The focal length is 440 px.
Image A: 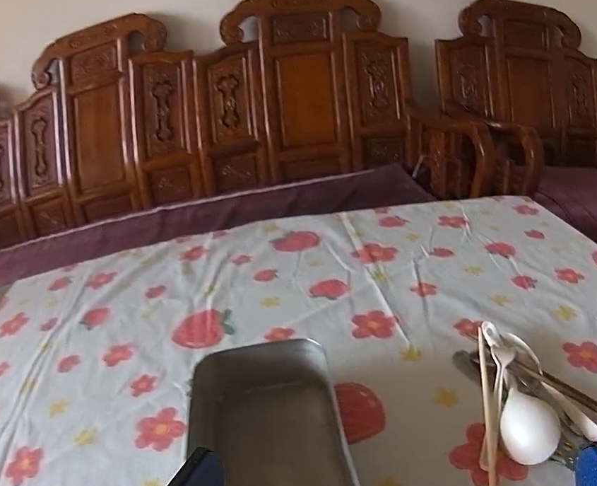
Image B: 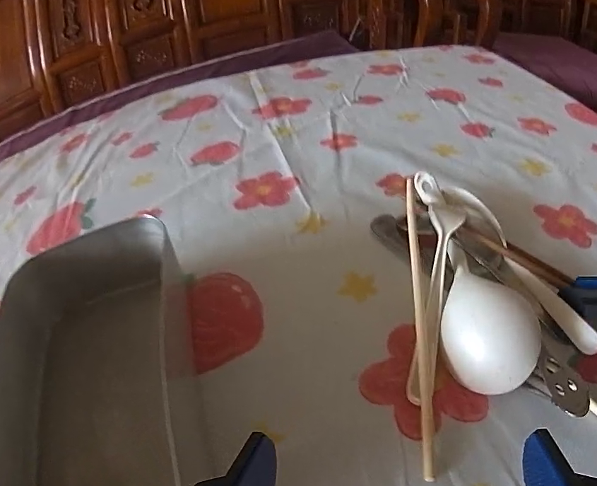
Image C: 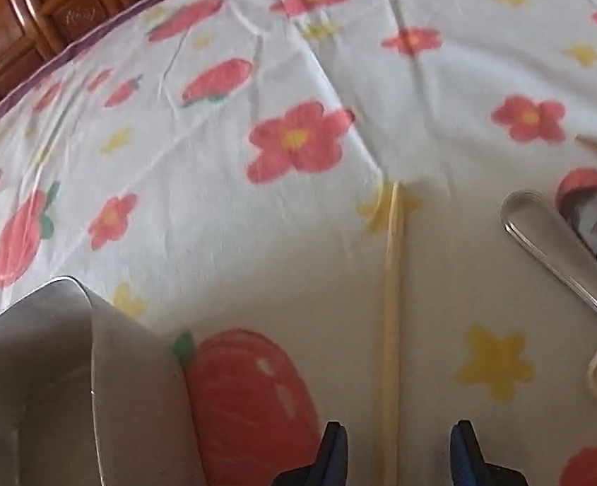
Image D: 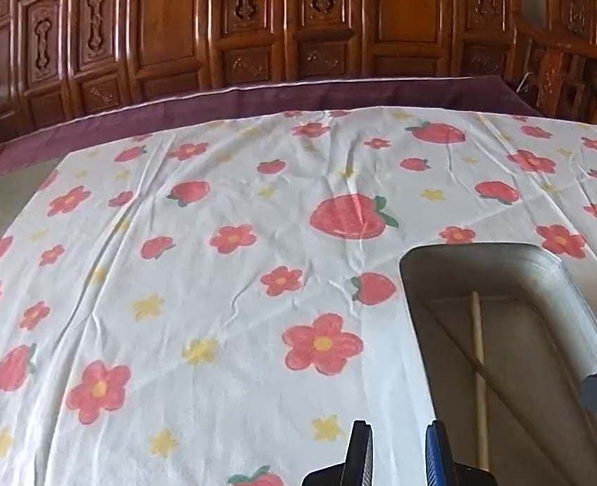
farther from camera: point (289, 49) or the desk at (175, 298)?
point (289, 49)
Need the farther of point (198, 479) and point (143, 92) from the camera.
point (143, 92)
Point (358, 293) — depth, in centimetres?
33.2cm
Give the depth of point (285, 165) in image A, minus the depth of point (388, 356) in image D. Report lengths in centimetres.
111.5cm
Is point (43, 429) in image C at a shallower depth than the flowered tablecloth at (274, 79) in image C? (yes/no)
yes
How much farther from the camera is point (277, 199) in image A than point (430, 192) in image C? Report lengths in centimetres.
107.3cm
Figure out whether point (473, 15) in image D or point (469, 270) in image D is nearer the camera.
point (469, 270) in image D
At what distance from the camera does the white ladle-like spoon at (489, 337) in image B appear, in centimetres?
18.8cm
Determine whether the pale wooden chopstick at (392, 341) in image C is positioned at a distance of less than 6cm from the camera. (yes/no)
no
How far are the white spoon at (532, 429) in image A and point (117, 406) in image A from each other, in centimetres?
40.4cm
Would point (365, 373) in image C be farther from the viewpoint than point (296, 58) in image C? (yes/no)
no
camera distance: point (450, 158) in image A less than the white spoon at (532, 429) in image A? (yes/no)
no
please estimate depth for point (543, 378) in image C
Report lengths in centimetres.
11.3cm
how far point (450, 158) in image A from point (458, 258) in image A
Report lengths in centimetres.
53.8cm
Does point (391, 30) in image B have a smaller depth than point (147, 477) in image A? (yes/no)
no
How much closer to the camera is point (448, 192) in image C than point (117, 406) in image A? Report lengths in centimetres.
25.2cm
